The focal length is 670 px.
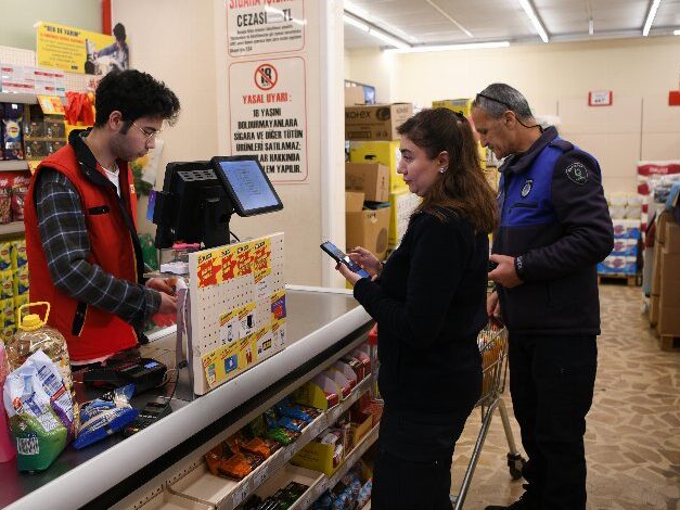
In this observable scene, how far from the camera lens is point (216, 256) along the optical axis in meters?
1.71

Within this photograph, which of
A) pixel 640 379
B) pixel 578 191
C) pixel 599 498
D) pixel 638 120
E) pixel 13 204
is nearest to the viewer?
pixel 578 191

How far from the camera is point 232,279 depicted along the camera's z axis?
5.88ft

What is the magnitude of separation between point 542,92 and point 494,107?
402 inches

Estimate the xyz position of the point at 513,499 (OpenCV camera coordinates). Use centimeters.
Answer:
(87, 122, 340)

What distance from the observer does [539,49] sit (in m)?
12.2

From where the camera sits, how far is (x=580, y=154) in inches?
104

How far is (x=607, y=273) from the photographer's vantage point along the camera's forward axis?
29.0 ft

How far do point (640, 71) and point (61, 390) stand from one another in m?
12.3

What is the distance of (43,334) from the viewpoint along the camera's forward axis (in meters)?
1.49

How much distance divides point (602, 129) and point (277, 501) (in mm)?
10509

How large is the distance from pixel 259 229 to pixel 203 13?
155 centimetres

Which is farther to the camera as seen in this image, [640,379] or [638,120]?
[638,120]

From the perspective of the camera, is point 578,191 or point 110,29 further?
point 110,29

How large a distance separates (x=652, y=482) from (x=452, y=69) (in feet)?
34.9

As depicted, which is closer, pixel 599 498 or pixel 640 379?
pixel 599 498

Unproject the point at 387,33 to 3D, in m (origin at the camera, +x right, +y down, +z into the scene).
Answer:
(0.80, -3.71, 11.30)

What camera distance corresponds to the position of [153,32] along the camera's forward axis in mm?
4593

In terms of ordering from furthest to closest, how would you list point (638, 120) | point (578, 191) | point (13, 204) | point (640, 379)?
point (638, 120)
point (640, 379)
point (13, 204)
point (578, 191)

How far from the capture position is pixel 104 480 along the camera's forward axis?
141 cm

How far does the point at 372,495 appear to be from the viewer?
6.72 feet

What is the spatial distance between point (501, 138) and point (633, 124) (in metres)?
9.52

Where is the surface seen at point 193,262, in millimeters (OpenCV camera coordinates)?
(-356, 17, 1624)
